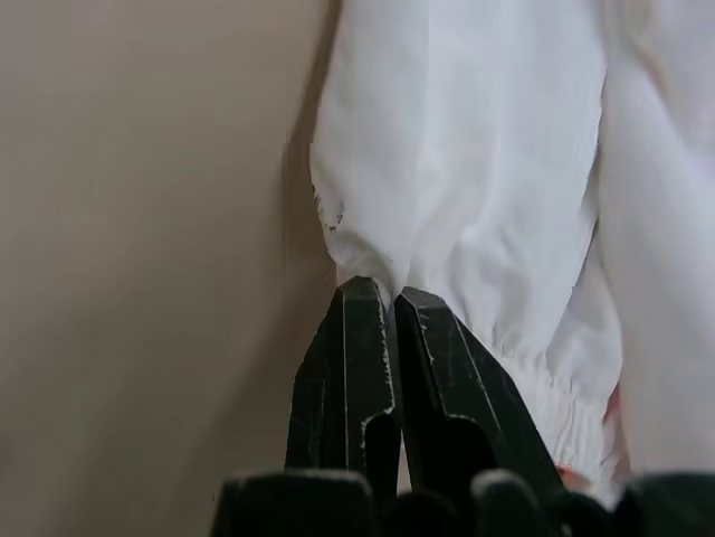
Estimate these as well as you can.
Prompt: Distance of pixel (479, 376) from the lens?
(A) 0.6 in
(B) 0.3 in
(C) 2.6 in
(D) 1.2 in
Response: C

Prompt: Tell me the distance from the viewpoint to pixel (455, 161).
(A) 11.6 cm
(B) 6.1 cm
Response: A

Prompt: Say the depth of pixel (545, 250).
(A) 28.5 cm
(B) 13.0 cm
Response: B

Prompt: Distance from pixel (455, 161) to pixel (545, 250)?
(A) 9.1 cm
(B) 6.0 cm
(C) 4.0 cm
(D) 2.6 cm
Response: C

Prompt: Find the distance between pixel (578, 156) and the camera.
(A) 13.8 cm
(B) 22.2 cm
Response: A

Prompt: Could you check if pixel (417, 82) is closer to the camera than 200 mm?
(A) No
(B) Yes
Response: B

